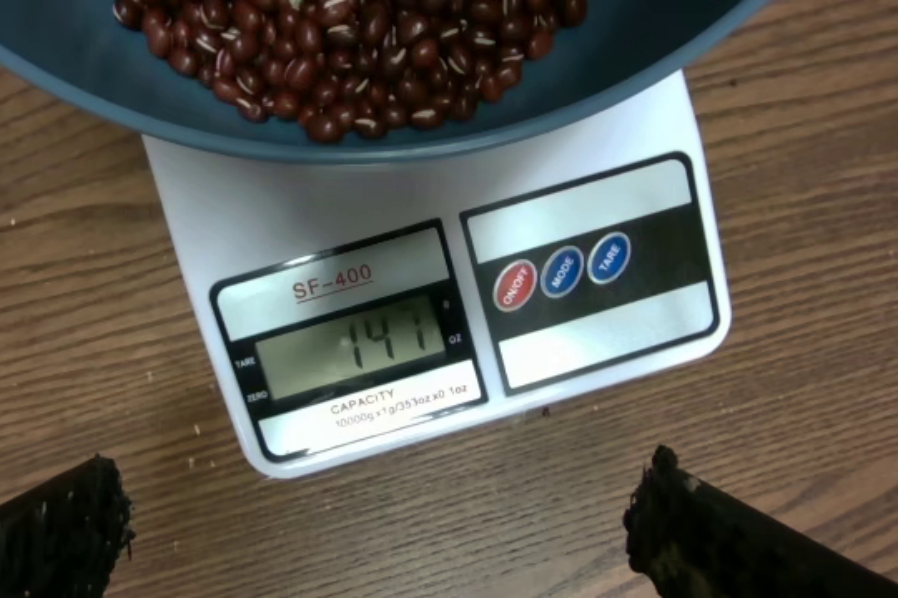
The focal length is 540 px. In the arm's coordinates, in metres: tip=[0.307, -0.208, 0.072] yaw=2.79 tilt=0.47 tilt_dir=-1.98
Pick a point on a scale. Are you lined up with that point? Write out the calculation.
Scale: pixel (198, 185)
Where the gripper would land: (381, 417)
Error right in the image ~ -0.052 m
Error up in the image ~ 0.065 m
Image right, in the arm's axes = (cos(yaw), sin(yaw)) = (cos(2.79), sin(2.79)) = (-0.939, 0.344)
Image up, in the arm's axes = (-sin(yaw), cos(yaw)) = (-0.344, -0.939)
Move = error right * image right + error up * image up = -0.052 * (-0.939, 0.344) + 0.065 * (-0.344, -0.939) = (0.026, -0.079) m
Target = tip + move = (0.307, -0.208) + (0.026, -0.079) = (0.333, -0.287) m
Length of the move = sqrt(0.026**2 + (-0.079)**2) = 0.083 m
Lined up (within 0.02 m)? 0.083 >= 0.02, so no
